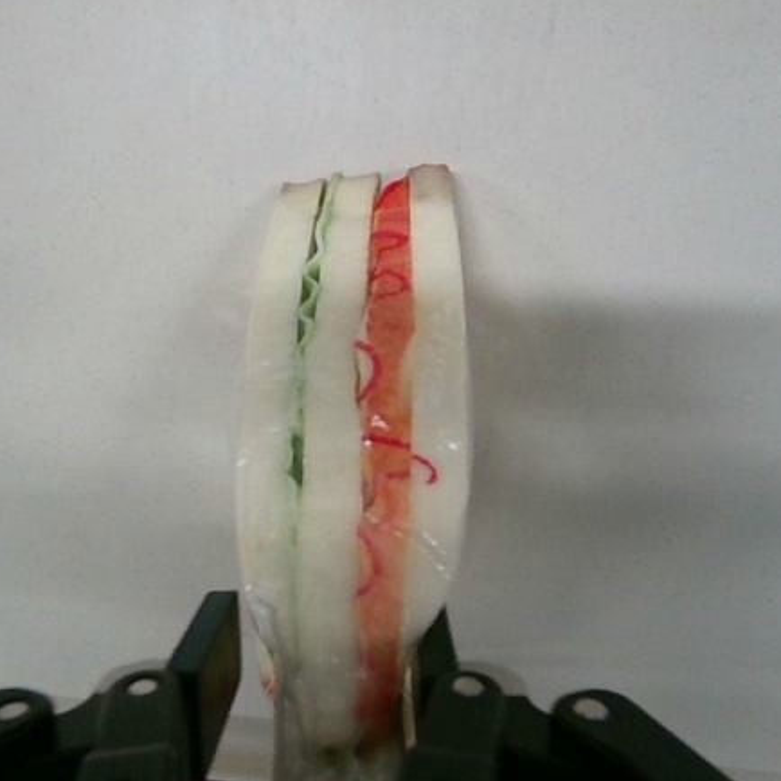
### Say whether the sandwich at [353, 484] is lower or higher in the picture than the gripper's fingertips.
Higher.

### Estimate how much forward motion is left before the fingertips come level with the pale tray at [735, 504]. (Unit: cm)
4.9 cm.

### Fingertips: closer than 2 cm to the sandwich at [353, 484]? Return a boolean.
False

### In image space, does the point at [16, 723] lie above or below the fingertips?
Below.

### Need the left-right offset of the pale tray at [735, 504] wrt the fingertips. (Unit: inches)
Right: 4.7 in.

